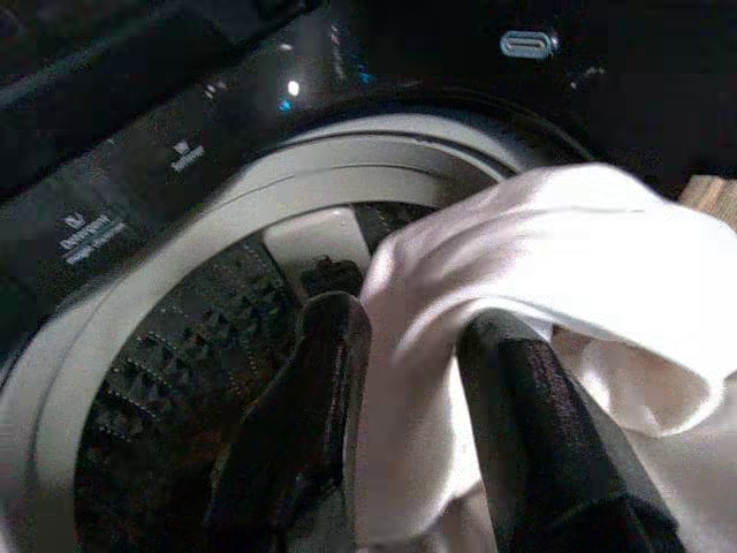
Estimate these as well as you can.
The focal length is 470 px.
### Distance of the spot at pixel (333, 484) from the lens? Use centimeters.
approximately 6 centimeters

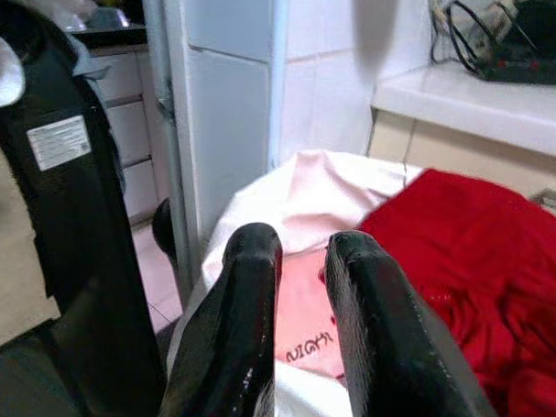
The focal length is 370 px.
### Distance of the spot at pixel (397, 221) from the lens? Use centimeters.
approximately 39 centimeters

